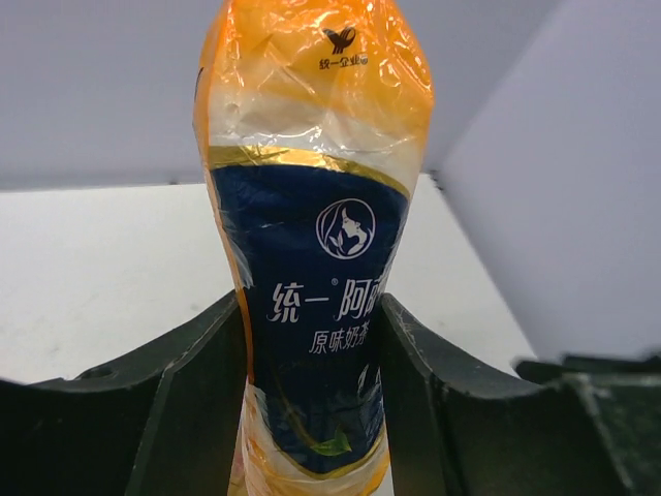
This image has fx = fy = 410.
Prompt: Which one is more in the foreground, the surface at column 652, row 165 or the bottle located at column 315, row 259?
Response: bottle located at column 315, row 259

